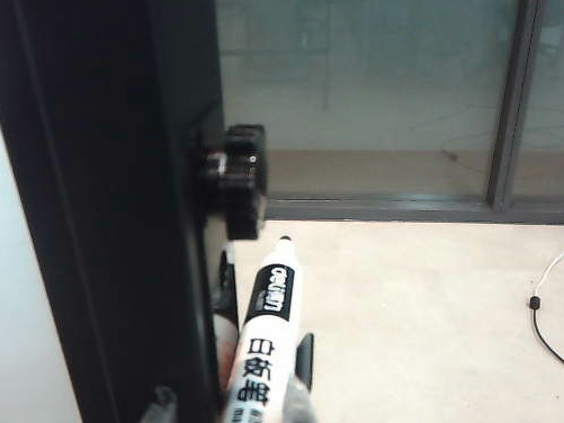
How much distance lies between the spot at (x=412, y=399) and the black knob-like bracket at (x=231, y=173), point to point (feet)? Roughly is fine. 4 feet.
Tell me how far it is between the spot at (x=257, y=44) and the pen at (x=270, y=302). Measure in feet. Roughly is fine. 5 feet.
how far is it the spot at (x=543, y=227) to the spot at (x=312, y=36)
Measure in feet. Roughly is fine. 4 feet.
